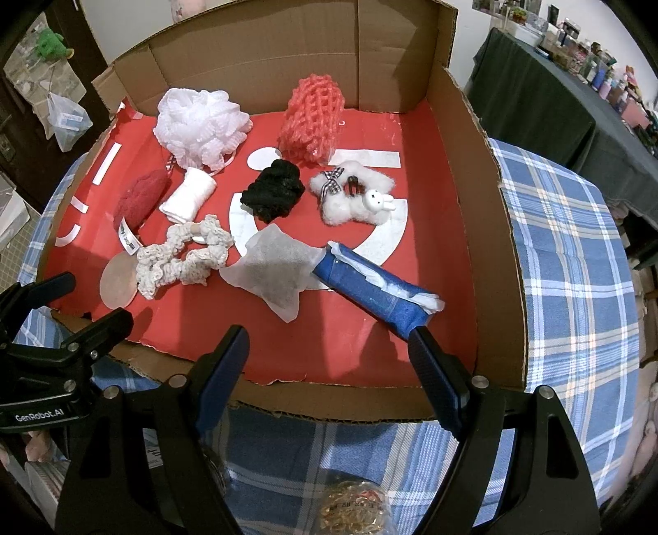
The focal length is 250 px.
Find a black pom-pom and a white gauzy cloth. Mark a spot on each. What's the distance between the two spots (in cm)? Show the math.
Black pom-pom: at (277, 188), depth ≈ 16.4 cm
White gauzy cloth: at (277, 264), depth ≈ 16.0 cm
Gap across the image ≈ 5.1 cm
Depth gap = 16.4 - 16.0 = 0.4 cm
Straight-line distance = √(gap across the image² + depth gap²) = √(5.1² + 0.4²) = 5.1 cm
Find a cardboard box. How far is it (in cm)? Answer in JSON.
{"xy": [387, 52], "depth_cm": 16.5}
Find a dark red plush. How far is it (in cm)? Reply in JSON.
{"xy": [138, 201], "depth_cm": 17.6}
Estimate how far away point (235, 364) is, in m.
0.090
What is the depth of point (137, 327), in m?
0.152
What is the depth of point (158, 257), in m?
0.144
